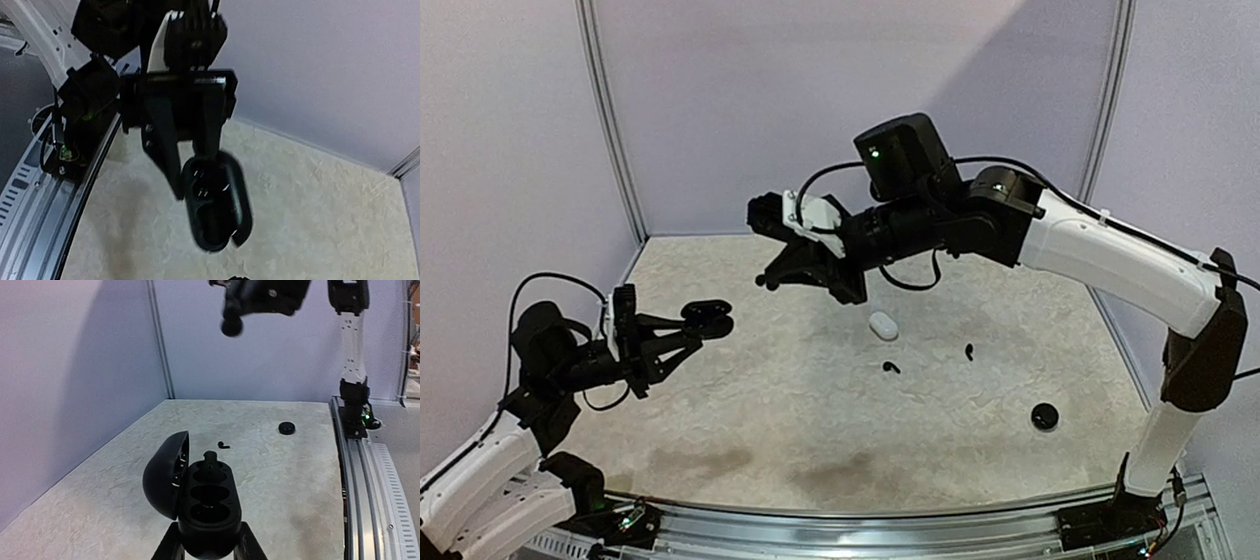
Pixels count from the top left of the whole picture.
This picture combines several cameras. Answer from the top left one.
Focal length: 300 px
- I'm about to grab the case at (213, 203). How wide is it?
- 4.1 cm.
- What is the real-world size of the case at (213, 203) at its longest?
- 6.0 cm.
- What's the z-distance of the case at (213, 203) from the camera?
- 19.6 cm.
